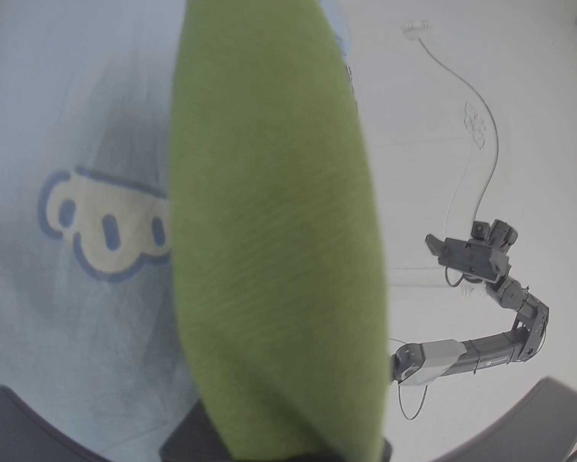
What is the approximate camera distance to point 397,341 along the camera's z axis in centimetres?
73.6

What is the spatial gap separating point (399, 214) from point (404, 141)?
0.324 m

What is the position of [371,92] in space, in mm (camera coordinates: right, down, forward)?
(421, -685, 824)

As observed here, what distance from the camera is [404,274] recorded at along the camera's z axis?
2.505ft

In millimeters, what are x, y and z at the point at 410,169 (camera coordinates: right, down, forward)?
(524, -258, 757)

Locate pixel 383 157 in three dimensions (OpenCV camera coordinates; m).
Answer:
(0.426, -0.323, 0.808)

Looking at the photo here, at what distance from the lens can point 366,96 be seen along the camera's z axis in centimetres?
83.6

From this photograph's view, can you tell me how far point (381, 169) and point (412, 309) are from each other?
613 millimetres

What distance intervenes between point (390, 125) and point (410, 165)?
20.9 centimetres

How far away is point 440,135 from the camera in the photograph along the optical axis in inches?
27.09

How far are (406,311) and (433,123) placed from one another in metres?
0.816

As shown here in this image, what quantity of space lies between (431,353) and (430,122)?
0.885 meters

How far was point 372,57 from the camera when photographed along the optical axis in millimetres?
806

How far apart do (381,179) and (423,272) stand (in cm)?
43.1

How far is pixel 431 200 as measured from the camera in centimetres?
71.8

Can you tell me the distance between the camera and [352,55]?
0.855 m

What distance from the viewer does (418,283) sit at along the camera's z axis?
732mm

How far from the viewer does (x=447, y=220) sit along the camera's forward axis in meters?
0.688
